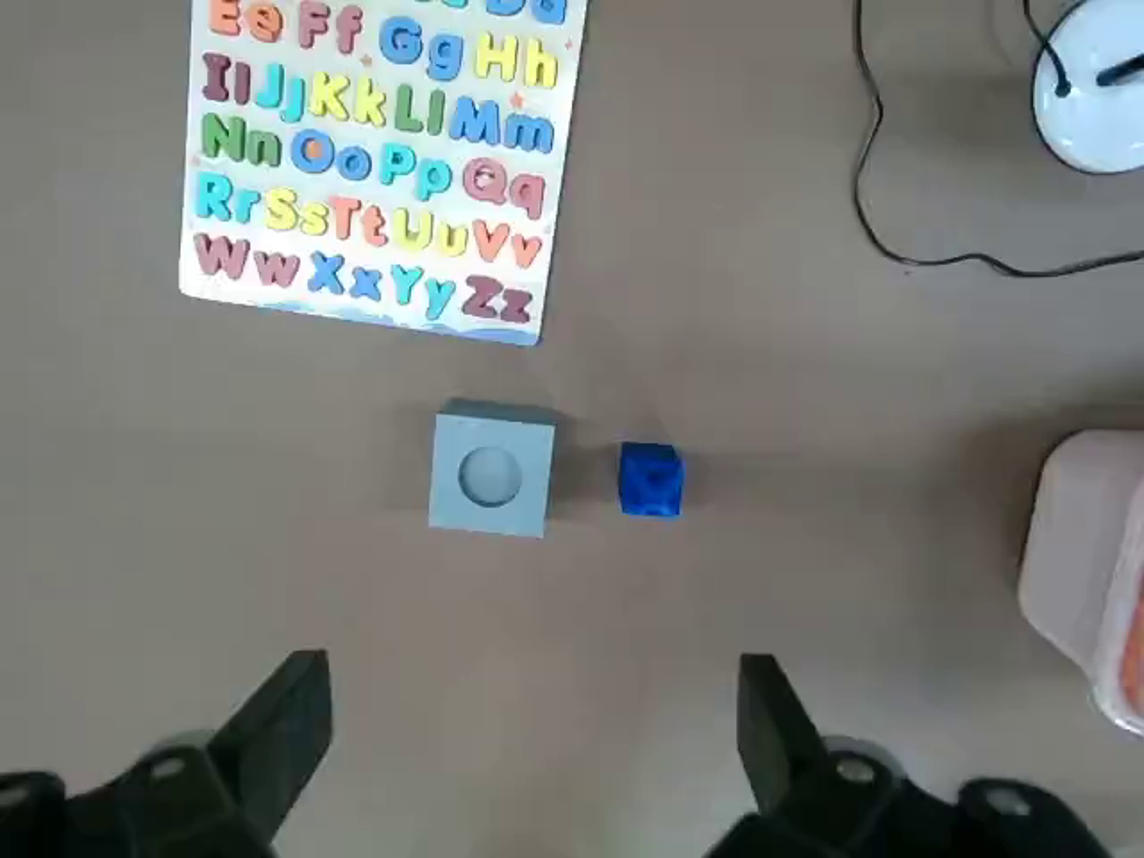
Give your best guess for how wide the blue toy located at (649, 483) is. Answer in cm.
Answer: approximately 5.5 centimetres
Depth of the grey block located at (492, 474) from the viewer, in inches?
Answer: approximately 21.3 inches
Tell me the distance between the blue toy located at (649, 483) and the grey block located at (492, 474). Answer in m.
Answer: approximately 0.122 metres
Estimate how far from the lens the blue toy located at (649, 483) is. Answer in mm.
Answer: approximately 540 millimetres
